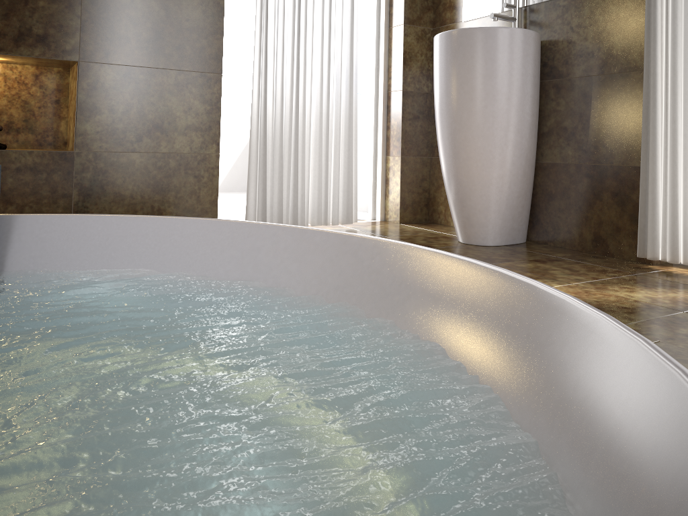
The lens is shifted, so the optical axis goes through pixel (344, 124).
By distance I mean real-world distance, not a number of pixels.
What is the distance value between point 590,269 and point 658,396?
5.33 feet

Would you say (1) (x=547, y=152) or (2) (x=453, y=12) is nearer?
(1) (x=547, y=152)

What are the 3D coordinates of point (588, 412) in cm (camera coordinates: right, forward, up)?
(25, 58, -29)

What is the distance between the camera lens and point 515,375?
75 cm

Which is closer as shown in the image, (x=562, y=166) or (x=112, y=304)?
(x=112, y=304)

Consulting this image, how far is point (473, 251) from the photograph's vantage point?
7.52 ft

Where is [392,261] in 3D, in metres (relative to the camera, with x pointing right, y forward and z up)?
(0.10, 1.15, -0.27)

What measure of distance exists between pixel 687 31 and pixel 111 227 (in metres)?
1.92

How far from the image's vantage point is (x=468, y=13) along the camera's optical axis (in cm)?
298

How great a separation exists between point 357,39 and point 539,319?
2.27 meters

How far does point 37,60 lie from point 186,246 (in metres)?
1.31

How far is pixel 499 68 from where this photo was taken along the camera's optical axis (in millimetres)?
2335

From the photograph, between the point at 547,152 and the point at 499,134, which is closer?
the point at 499,134

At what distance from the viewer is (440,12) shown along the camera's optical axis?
318 cm

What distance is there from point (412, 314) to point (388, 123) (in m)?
2.22

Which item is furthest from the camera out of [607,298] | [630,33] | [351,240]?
[630,33]

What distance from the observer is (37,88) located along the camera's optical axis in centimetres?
248

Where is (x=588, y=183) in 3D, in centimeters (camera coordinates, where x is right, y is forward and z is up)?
(99, 235, -24)

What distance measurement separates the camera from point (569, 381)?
0.65m

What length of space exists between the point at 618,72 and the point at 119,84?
1985 mm

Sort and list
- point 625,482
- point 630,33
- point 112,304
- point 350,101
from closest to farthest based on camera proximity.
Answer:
point 625,482 < point 112,304 < point 630,33 < point 350,101

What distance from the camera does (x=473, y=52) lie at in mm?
2360

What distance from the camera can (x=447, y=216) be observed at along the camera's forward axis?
10.1ft
